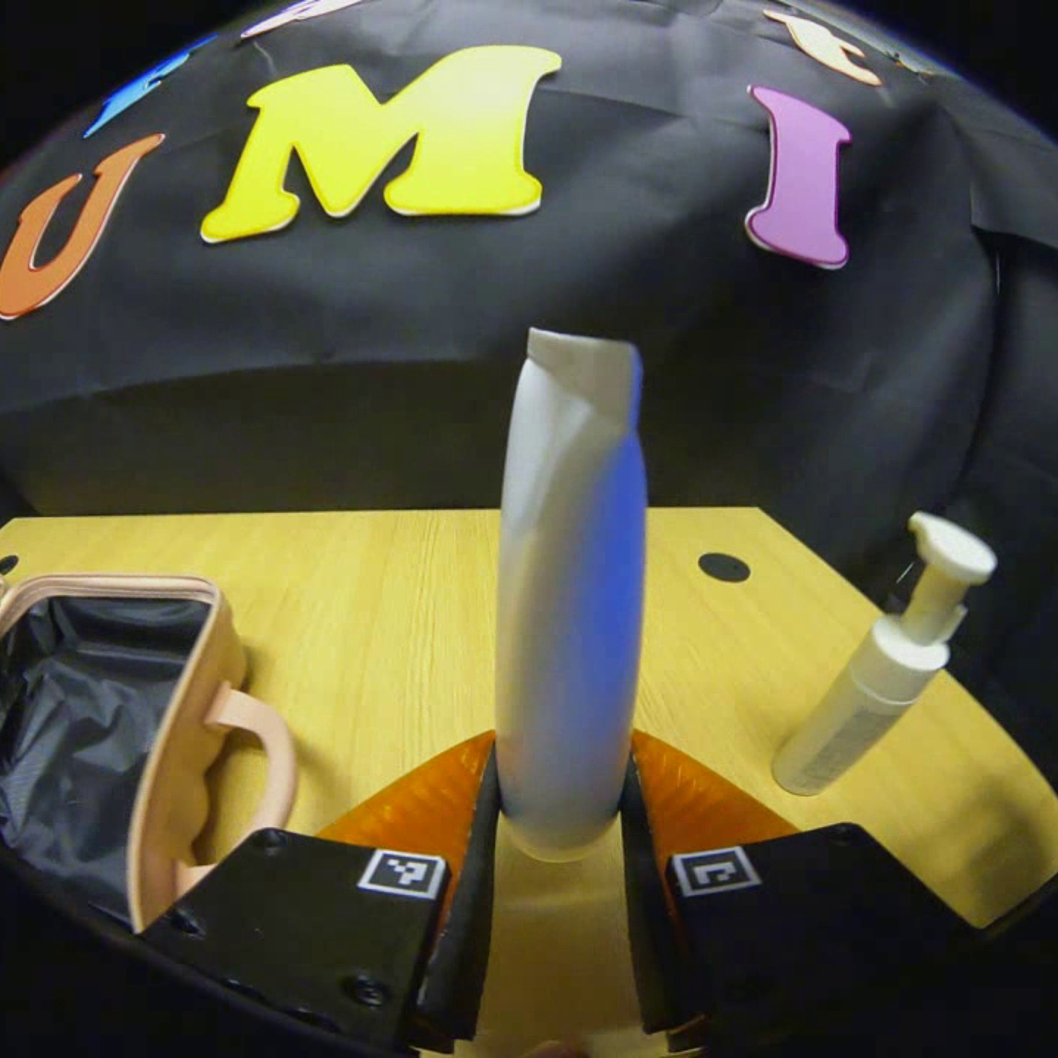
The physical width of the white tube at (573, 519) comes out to 3 centimetres.
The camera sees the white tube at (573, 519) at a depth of 8 centimetres.
